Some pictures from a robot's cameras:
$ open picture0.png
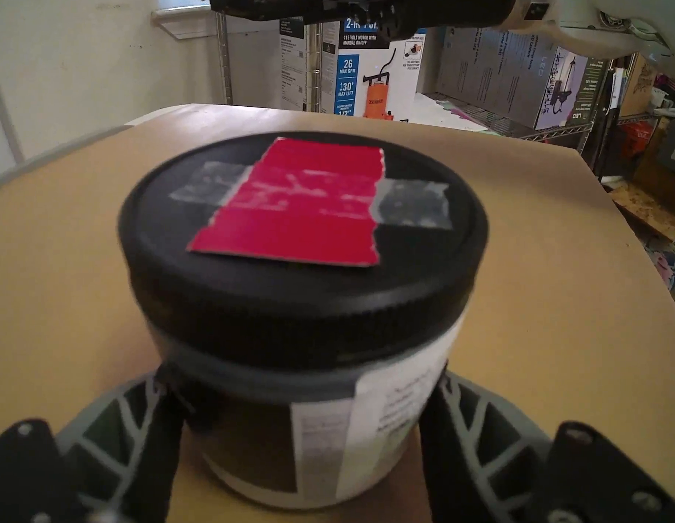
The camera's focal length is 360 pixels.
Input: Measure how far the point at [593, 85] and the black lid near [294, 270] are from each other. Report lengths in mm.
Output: 1507 millimetres
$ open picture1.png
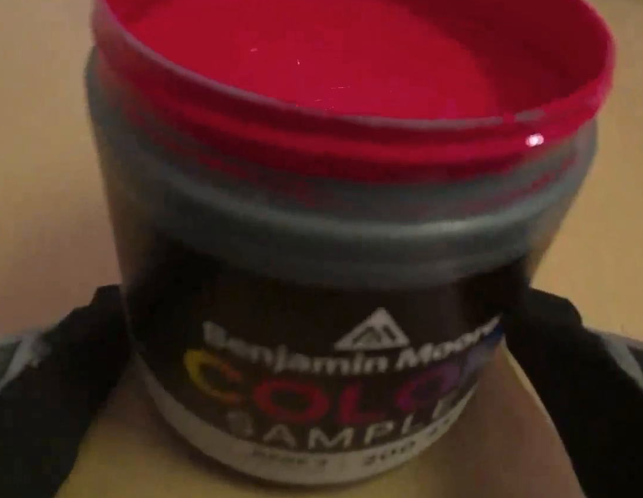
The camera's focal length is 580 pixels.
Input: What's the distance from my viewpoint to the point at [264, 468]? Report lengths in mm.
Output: 97 millimetres
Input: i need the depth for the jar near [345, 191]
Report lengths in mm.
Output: 61 millimetres
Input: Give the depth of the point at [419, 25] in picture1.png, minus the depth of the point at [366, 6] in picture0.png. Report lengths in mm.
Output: -117 millimetres
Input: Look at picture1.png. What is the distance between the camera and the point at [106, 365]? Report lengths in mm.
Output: 108 millimetres
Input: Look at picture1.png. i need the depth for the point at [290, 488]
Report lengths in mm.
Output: 106 millimetres
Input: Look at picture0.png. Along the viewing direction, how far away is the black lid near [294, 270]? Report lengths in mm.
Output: 52 millimetres
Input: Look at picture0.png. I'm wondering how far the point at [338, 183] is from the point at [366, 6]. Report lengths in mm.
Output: 218 millimetres
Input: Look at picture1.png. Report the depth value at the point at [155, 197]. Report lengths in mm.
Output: 66 millimetres
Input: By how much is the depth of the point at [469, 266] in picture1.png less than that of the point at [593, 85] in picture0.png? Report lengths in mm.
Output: 1054 millimetres
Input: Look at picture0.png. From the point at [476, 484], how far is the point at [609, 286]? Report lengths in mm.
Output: 175 millimetres
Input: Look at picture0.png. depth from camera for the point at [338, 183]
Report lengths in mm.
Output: 71 millimetres
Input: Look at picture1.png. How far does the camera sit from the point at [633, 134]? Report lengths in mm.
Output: 202 millimetres
